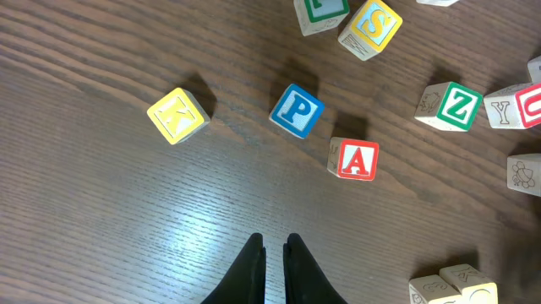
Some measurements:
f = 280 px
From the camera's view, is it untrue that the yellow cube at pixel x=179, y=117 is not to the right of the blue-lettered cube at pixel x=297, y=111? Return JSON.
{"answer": "no"}
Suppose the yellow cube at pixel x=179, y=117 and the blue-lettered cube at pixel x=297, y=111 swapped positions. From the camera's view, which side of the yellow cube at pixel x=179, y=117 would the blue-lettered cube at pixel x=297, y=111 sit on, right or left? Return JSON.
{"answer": "left"}
